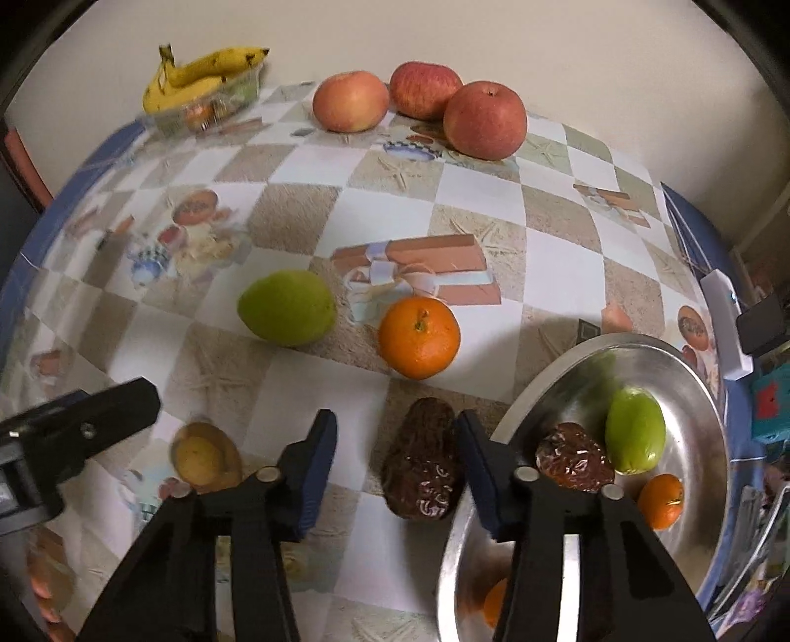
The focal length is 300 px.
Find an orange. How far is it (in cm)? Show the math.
Position in the image: (418, 337)
Opposite edges: (397, 372), (441, 301)
Apparent size = sqrt((441 - 397)**2 + (372 - 301)**2) = 84 px
Physical size ~ 3.9 cm
Distance from the camera = focal length * physical size / apparent size = 300 * 3.9 / 84 = 13.9 cm
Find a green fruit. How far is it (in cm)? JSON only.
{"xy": [634, 429], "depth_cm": 11.5}
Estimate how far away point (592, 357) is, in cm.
13.1
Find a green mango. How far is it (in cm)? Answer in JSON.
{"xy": [286, 306], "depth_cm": 13.3}
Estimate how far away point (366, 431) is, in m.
0.145
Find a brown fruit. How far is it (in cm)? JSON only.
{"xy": [575, 456], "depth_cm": 11.4}
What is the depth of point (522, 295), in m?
0.172
